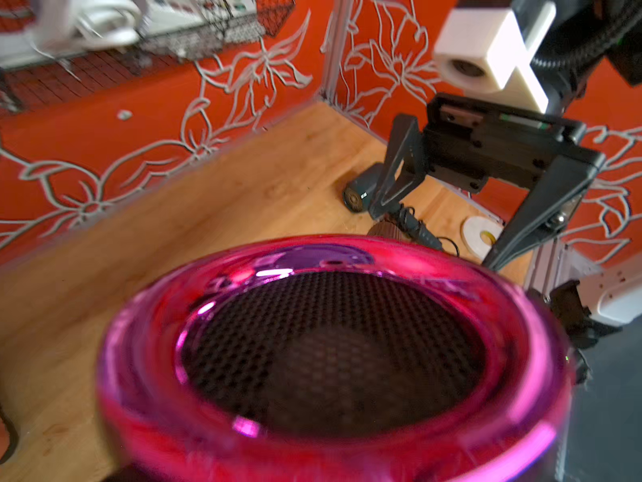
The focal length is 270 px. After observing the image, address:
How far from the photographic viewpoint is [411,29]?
638 mm

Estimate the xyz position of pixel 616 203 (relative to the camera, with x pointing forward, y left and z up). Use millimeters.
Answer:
(576, -661, 78)

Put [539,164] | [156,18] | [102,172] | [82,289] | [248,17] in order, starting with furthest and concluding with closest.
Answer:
1. [102,172]
2. [82,289]
3. [248,17]
4. [156,18]
5. [539,164]

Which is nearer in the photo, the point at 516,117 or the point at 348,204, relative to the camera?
the point at 516,117

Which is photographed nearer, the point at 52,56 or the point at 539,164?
the point at 539,164

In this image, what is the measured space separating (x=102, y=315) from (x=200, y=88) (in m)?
0.42

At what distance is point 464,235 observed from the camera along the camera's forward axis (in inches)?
24.81

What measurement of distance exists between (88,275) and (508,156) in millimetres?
580

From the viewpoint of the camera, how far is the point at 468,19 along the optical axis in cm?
11.9

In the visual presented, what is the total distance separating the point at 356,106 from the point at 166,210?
628mm

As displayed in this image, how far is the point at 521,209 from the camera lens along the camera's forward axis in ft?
0.51

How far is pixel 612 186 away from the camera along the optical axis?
56.4 cm

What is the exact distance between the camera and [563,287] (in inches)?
17.54

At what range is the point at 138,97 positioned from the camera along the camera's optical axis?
0.46 metres

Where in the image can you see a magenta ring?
(332, 354)

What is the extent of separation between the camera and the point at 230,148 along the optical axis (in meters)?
0.67

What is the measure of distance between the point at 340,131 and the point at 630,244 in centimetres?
74.5

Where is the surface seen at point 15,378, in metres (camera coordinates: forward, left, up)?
(0.370, 0.396, -0.167)
